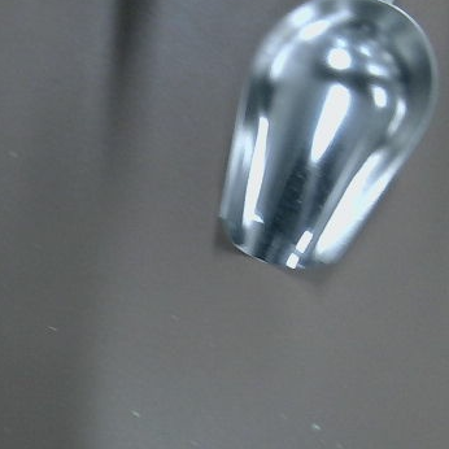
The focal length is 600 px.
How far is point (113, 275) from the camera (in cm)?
34.5
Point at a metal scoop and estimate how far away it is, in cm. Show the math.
Pixel: (339, 99)
Edges: (252, 68), (427, 122)
Span in the image = √((427 − 252)² + (122 − 68)²) = 183 px
Actual span ≈ 9.7 cm
Depth = focal length × actual span / span in the image = 600 × 9.7 / 183 = 31.8 cm
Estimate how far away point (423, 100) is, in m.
0.317
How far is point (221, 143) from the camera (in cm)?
35.1
